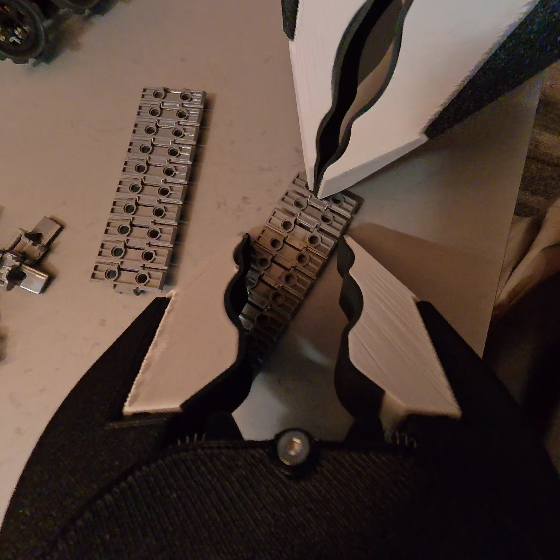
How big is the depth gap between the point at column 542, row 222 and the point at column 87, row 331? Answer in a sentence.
The extra depth of the point at column 542, row 222 over the point at column 87, row 331 is 81 mm.

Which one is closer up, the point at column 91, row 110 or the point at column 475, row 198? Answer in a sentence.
The nearer to the camera, of the point at column 91, row 110 and the point at column 475, row 198, is the point at column 475, row 198.

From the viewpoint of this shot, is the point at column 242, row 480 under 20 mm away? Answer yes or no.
No

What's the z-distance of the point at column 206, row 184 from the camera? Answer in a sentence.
Seen from the camera, the point at column 206, row 184 lies at a depth of 163 mm.

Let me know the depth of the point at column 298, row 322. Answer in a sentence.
The range from the camera to the point at column 298, row 322 is 146 mm.

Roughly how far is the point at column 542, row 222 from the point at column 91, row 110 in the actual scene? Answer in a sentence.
The distance of the point at column 542, row 222 from the point at column 91, row 110 is about 359 mm.

